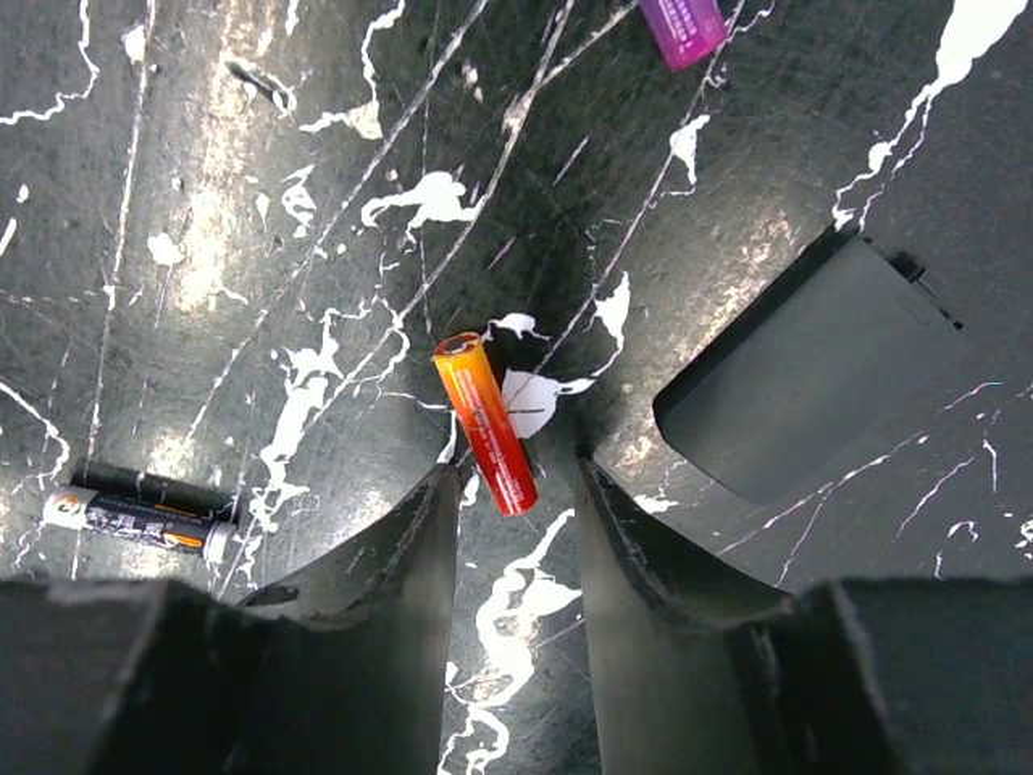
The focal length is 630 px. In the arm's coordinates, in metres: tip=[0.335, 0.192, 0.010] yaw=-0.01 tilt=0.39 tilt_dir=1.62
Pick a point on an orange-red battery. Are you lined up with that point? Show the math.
Orange-red battery: at (460, 359)
Going straight down, the gripper lands at: (515, 476)
Error right in the picture: about -0.009 m
Error up in the picture: about 0.034 m
Picture right, in the arm's axes = (cos(yaw), sin(yaw)) = (cos(-0.01), sin(-0.01)) = (1.000, -0.010)
Picture up, in the arm's axes = (-sin(yaw), cos(yaw)) = (0.010, 1.000)
Move = error right * picture right + error up * picture up = -0.009 * (1.000, -0.010) + 0.034 * (0.010, 1.000) = (-0.009, 0.034) m
New position = tip + move = (0.335, 0.192) + (-0.009, 0.034) = (0.326, 0.226) m
Distance to move = sqrt((-0.009)^2 + 0.034^2) = 0.035 m
Lined up (within 0.02 m)? 0.035 >= 0.02, so no
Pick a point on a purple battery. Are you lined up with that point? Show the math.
Purple battery: at (686, 28)
Going straight down, the gripper lands at: (515, 476)
Error right in the picture: about 0.029 m
Error up in the picture: about 0.091 m
Picture right, in the arm's axes = (cos(yaw), sin(yaw)) = (cos(-0.01), sin(-0.01)) = (1.000, -0.010)
Picture up, in the arm's axes = (-sin(yaw), cos(yaw)) = (0.010, 1.000)
Move = error right * picture right + error up * picture up = 0.029 * (1.000, -0.010) + 0.091 * (0.010, 1.000) = (0.030, 0.091) m
New position = tip + move = (0.335, 0.192) + (0.030, 0.091) = (0.365, 0.283) m
Distance to move = sqrt(0.030^2 + 0.091^2) = 0.096 m
Lined up (within 0.02 m)? 0.096 >= 0.02, so no
